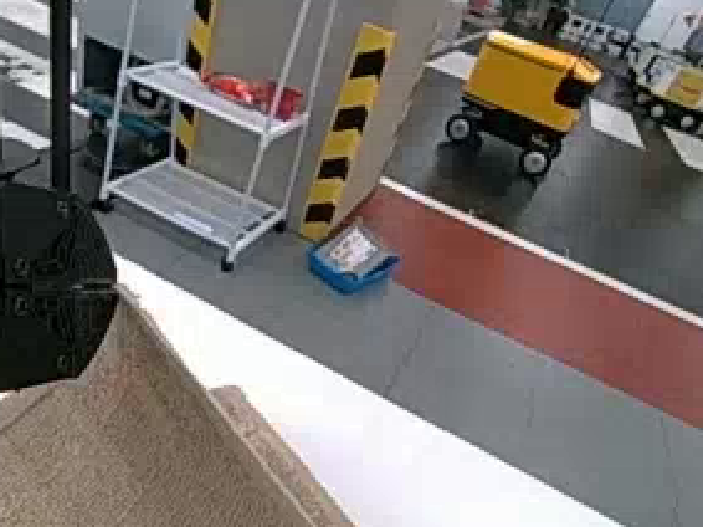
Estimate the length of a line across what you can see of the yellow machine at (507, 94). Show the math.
Actual size ≈ 69.8 cm
Edges: (471, 77), (572, 124)
Size in the image = √((572 − 471)² + (124 − 77)²) = 111 px
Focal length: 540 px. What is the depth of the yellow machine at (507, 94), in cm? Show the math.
Distance = focal length × actual size / size in the image = 540 × 69.8 / 111 = 339.6 cm
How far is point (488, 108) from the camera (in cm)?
357.3
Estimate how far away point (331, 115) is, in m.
1.855
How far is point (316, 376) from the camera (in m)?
0.349
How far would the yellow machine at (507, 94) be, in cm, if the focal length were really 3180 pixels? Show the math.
Distance = focal length × actual size / size in the image = 3180 × 69.8 / 111 = 1999.7 cm
